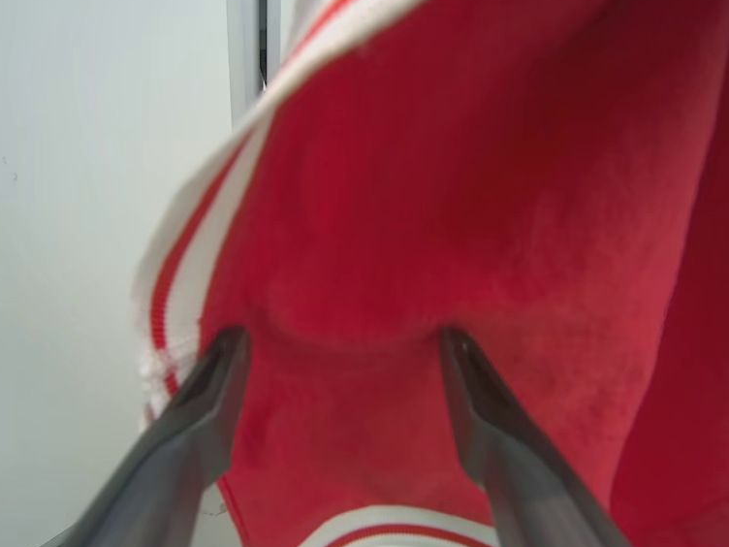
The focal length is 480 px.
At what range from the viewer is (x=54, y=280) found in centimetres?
48.3

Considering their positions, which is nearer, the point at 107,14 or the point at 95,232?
the point at 107,14

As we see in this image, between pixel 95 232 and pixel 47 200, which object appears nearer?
pixel 47 200

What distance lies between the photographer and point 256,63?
0.649 m

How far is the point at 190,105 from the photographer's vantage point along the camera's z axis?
1.885ft

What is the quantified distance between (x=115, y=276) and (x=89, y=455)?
23.8cm

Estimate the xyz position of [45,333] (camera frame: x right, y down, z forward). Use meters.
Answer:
(-0.348, 0.065, 0.487)

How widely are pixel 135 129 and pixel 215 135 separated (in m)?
0.118

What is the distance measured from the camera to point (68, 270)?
49.4cm

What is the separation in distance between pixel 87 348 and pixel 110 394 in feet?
0.256

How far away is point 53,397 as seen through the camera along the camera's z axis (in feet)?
1.675

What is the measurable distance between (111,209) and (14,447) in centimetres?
28.7

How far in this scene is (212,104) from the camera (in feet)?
1.974

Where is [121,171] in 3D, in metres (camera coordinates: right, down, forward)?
(-0.272, -0.115, 0.519)

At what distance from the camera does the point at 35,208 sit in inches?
17.67

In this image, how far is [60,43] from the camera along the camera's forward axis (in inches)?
16.87

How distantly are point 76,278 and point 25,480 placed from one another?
24.5 centimetres

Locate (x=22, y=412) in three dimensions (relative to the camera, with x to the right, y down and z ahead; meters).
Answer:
(-0.377, 0.153, 0.483)

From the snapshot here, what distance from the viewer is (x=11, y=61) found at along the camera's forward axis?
39.6 cm

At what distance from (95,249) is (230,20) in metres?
0.323
